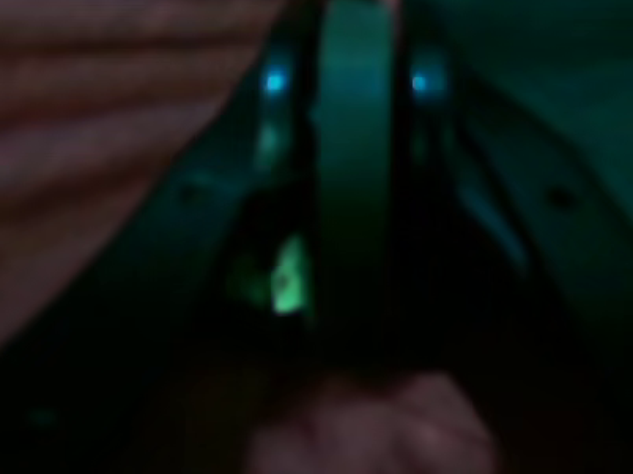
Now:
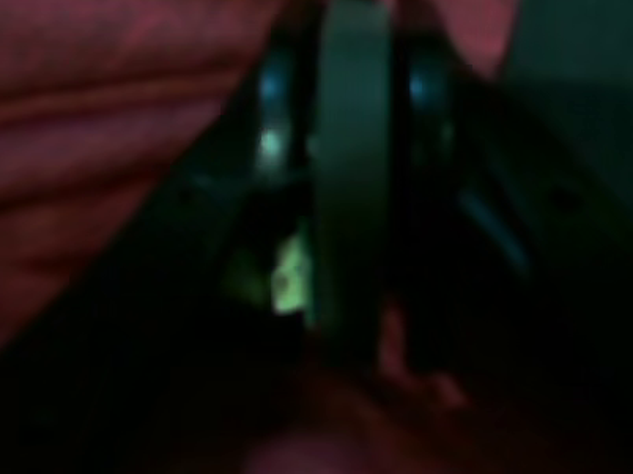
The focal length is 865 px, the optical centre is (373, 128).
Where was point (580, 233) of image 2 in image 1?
on the gripper
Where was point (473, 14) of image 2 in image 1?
out of view
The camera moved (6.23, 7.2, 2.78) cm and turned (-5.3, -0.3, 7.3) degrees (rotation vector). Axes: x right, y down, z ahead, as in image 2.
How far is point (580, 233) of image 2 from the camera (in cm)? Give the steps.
In image 1: it moves with the camera, so can't triangulate
Depth ≈ 7.3 cm
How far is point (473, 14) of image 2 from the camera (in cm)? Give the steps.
In image 1: out of view, so can't triangulate
Depth ≈ 13.5 cm
